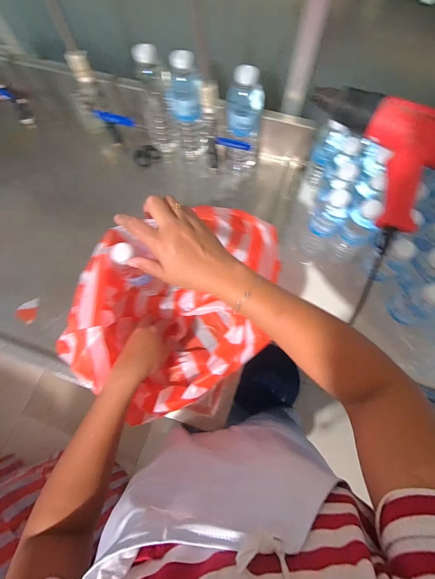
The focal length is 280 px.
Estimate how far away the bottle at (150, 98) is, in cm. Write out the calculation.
Edge pixels: (141, 43), (164, 155)
Physical size ≈ 24.2 cm
Size in pixels = sqrt((164 - 141)^2 + (155 - 43)^2) = 114 px
Distance = focal length * physical size / size in pixels = 280 * 24.2 / 114 = 59.4 cm
